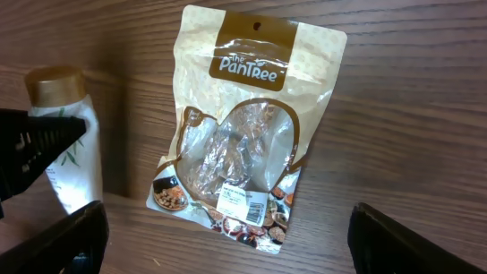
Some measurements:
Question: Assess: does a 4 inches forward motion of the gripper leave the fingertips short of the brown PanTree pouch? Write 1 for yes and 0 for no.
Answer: 1

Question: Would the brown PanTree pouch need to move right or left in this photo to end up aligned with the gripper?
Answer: left

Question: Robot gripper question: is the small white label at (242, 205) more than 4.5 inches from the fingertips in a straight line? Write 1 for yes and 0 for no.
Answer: 1

